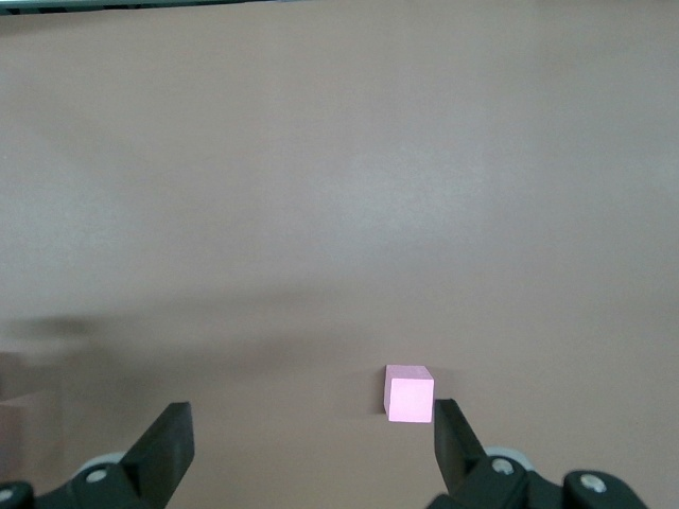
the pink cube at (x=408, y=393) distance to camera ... 56.8cm
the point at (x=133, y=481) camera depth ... 10.9cm
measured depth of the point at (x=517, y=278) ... 62.1cm
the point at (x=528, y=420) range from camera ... 63.4cm
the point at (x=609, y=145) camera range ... 61.2cm
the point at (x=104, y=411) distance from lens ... 62.1cm
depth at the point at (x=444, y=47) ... 60.0cm
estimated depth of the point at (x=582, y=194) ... 61.5cm
